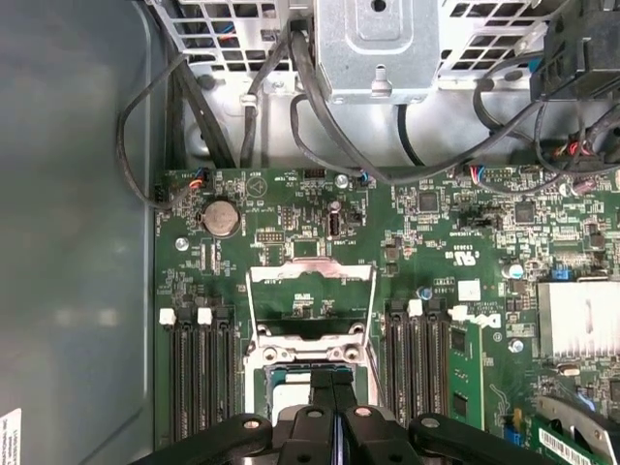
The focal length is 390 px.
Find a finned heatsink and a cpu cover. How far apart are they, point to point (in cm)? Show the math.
Finned heatsink: pixel (581, 314), depth ≈ 21.6 cm
Cpu cover: pixel (310, 264), depth ≈ 21.6 cm
Offset in the image plane ≈ 15.7 cm
Depth offset = 21.6 - 21.6 = 0.0 cm
Total distance = √(offset in the image plane² + depth offset²) = √(15.7² + 0.0²) = 15.7 cm
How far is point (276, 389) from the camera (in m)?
0.212
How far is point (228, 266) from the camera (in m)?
0.225
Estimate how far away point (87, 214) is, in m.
0.161
